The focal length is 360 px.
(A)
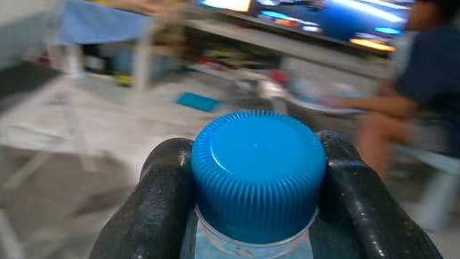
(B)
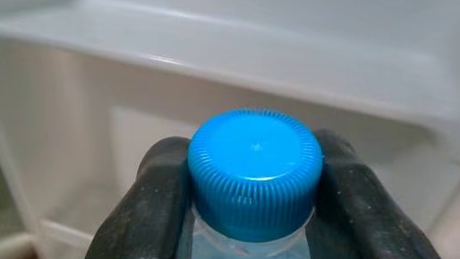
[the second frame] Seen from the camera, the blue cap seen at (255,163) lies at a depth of 7.5 cm.
